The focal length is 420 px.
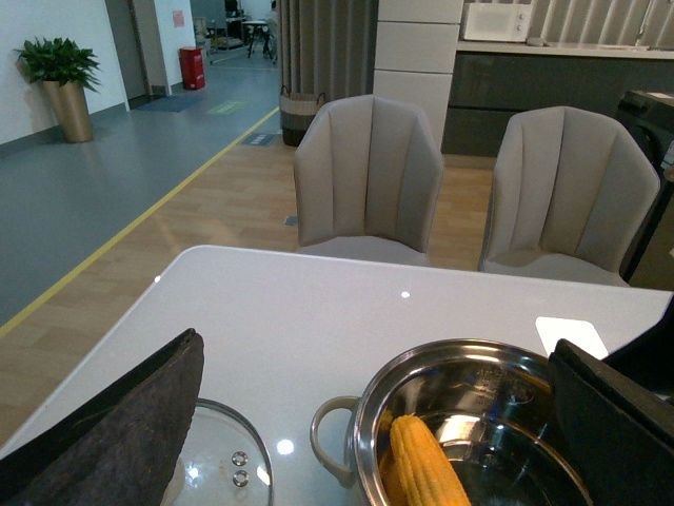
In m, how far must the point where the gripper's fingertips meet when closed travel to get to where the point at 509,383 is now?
0.35

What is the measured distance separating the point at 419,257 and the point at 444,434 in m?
1.04

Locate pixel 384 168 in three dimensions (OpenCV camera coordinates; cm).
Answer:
(16.6, -31.0, 142.9)

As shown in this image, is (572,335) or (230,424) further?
(572,335)

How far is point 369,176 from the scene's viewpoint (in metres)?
1.46

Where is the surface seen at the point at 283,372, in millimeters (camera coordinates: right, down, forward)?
(-72, 156, 579)

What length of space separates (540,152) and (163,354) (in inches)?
56.71

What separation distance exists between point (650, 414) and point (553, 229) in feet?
4.93

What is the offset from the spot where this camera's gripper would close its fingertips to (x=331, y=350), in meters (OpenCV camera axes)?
(-0.016, 0.113, 0.520)

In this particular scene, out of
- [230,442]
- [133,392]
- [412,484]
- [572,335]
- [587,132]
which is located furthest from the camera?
[587,132]

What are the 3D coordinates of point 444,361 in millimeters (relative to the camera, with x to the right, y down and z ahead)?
(106, 99, 408)

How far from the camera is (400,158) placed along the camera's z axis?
1.40 m

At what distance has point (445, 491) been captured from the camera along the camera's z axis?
0.974ft

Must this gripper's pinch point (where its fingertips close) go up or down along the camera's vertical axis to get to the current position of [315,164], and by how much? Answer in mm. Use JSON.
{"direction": "up", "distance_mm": 333}

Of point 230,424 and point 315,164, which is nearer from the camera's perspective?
point 230,424

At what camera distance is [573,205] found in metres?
1.35

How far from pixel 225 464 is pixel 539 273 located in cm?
119.3

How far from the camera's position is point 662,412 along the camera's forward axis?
0.07m

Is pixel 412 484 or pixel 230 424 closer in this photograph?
pixel 412 484

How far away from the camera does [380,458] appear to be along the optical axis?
0.36 m

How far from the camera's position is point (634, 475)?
75 mm

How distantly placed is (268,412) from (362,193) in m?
1.07

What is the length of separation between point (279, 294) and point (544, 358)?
17.79 inches

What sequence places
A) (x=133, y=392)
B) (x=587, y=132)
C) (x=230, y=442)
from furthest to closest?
(x=587, y=132), (x=230, y=442), (x=133, y=392)

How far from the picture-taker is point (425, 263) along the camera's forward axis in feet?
4.59

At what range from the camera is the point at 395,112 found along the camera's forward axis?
137.5 cm

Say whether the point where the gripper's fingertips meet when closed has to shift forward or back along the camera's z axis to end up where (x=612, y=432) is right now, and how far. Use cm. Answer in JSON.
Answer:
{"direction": "back", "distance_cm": 2.2}
